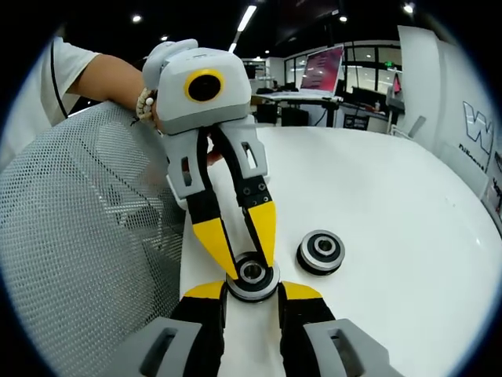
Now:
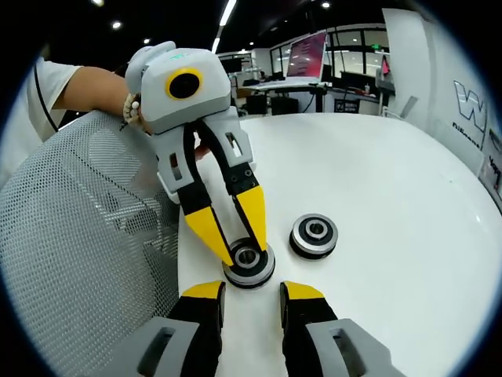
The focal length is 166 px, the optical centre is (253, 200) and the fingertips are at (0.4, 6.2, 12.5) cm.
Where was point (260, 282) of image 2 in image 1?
[263, 298]
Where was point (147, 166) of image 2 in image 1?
[155, 164]
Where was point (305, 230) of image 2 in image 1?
[314, 246]
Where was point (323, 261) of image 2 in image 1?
[329, 277]
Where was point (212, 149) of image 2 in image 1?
[225, 157]
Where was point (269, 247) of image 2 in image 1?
[275, 264]
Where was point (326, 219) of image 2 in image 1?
[335, 237]
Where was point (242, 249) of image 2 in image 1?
[248, 263]
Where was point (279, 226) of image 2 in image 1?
[287, 239]
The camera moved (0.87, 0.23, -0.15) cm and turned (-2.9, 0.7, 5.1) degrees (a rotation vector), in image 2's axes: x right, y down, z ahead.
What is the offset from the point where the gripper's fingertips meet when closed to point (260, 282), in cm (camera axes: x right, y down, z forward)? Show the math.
Match in image 1: (263, 298)
Lens distortion: too large to triangulate
Depth: about 11.4 cm
Right of the camera: about 0.5 cm
Down from the camera: about 6.2 cm
Offset = (right, down, depth) - fingertips = (0.5, 6.2, 11.4) - (0.4, 6.2, 12.5) = (0.1, 0.0, -1.1) cm
Would closing now pinch that exact spot? yes
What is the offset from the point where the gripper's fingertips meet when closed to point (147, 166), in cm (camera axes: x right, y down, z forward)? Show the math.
Match in image 1: (155, 164)
Lens distortion: too large to triangulate
Depth: about 20.7 cm
Right of the camera: about -15.6 cm
Down from the camera: about -5.0 cm
Offset = (right, down, depth) - fingertips = (-15.6, -5.0, 20.7) - (0.4, 6.2, 12.5) = (-16.0, -11.2, 8.2) cm
Would closing now pinch that exact spot? no
